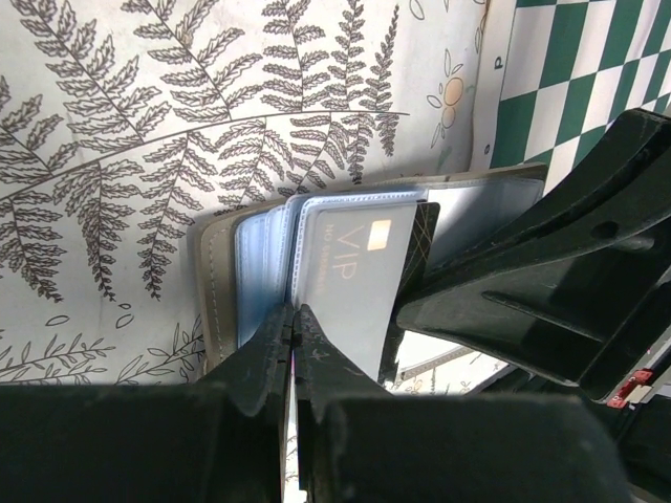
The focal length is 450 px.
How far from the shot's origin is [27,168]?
8.7 cm

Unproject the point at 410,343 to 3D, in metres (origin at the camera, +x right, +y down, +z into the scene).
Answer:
(0.033, 0.041, 0.204)

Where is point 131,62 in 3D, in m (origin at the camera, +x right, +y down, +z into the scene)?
(-0.045, -0.041, 0.095)

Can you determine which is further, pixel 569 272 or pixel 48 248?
pixel 569 272

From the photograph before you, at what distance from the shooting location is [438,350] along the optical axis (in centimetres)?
24.2

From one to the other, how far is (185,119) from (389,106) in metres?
0.078

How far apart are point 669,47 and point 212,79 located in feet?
1.280

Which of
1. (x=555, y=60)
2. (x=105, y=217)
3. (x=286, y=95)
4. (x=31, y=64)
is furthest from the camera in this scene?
(x=555, y=60)

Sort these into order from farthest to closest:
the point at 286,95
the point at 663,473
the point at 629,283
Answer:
the point at 663,473 > the point at 629,283 > the point at 286,95

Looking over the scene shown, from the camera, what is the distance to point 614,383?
17.6cm

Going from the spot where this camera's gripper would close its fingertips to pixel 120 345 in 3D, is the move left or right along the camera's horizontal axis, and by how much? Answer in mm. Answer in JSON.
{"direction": "left", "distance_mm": 43}

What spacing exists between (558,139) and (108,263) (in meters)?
0.258

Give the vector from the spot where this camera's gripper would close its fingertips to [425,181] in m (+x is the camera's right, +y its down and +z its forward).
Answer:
(0.047, -0.046, 0.020)

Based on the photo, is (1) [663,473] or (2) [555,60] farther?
(1) [663,473]

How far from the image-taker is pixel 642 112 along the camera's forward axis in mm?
178

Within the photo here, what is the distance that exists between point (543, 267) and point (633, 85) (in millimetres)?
239

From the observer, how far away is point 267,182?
0.134 meters

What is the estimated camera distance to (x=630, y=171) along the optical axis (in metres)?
0.173

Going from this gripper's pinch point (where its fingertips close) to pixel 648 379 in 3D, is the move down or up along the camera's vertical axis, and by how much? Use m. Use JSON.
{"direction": "down", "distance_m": 0.028}

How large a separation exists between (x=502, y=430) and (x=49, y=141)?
3.82 inches

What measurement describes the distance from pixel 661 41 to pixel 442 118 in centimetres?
26.0

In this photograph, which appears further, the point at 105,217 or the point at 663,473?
the point at 663,473

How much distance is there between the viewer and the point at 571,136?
0.287 m

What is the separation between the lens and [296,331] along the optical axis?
0.384 ft

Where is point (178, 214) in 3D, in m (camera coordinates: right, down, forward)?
(-0.041, -0.010, 0.116)

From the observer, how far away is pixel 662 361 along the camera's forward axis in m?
0.173

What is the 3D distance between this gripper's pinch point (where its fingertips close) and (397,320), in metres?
0.051
